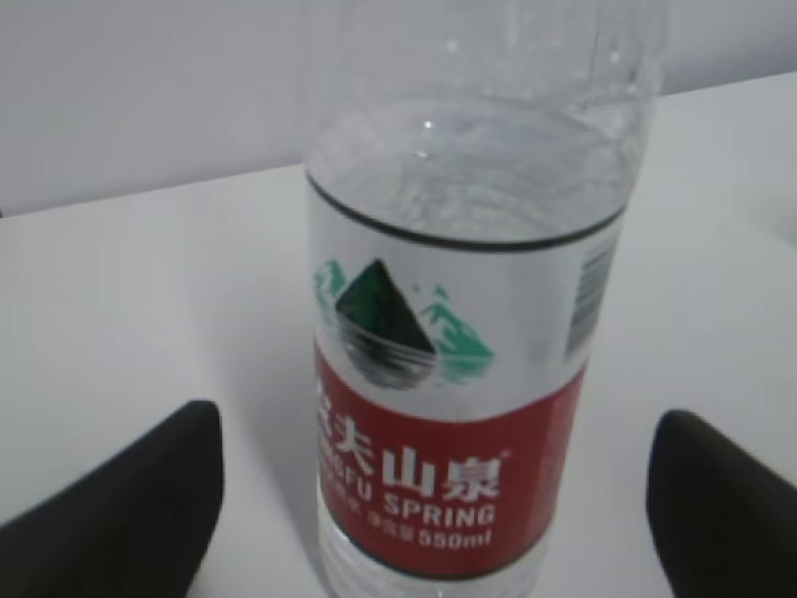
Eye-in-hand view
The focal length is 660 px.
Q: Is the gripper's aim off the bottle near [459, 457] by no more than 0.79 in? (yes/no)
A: Yes
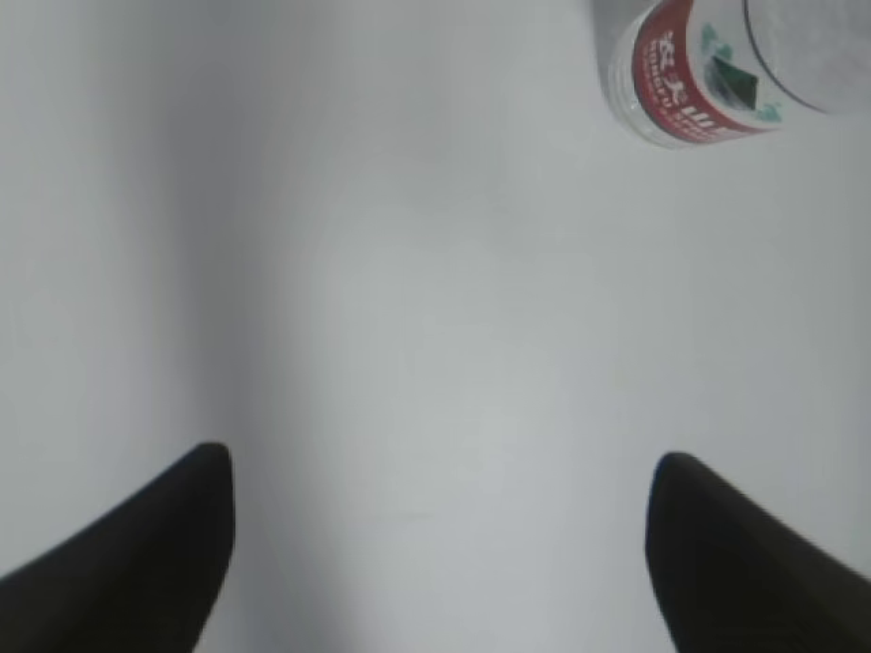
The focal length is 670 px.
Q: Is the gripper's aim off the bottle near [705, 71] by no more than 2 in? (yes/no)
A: No
